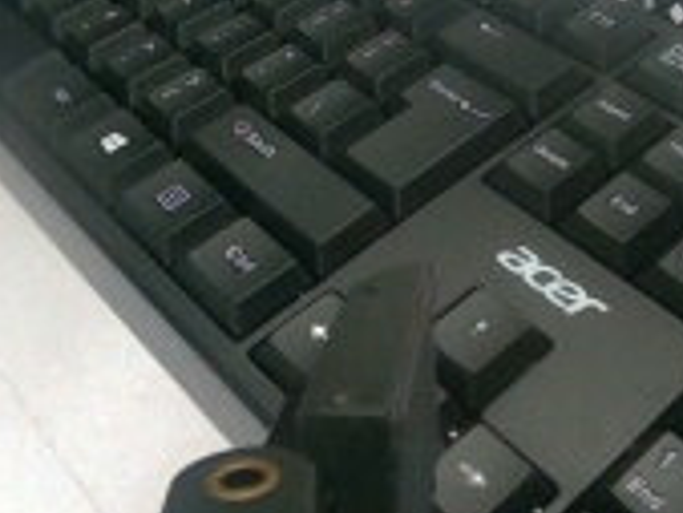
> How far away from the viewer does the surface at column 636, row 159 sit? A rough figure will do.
Around 17 centimetres.
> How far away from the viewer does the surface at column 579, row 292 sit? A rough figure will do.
Around 15 centimetres.
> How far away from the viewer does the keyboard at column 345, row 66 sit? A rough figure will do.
Around 20 centimetres.
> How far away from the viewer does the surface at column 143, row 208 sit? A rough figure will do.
Around 18 centimetres.
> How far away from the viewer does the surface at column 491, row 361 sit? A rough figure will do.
Around 14 centimetres.
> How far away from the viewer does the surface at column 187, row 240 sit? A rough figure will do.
Around 18 centimetres.
